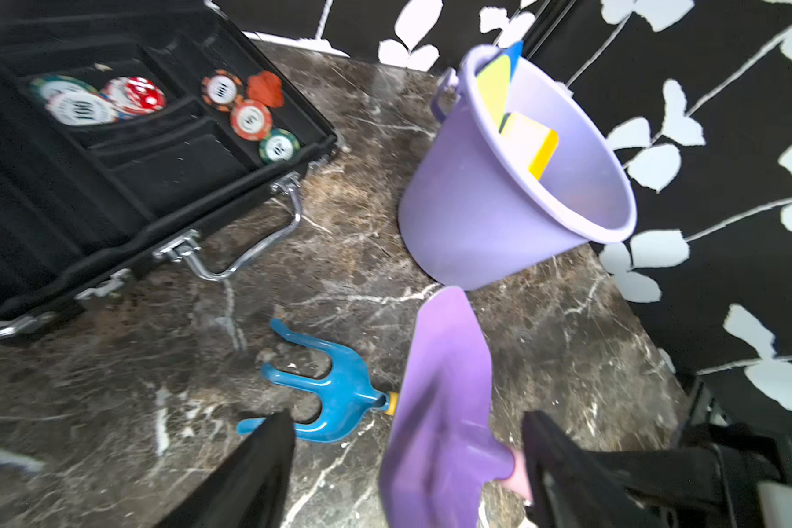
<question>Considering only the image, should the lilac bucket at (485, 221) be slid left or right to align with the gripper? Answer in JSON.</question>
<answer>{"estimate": "left"}</answer>
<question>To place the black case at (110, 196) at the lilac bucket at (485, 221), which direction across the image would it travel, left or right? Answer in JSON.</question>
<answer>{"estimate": "right"}</answer>
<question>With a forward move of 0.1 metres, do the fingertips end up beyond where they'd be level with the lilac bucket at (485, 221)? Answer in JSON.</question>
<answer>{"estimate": false}</answer>
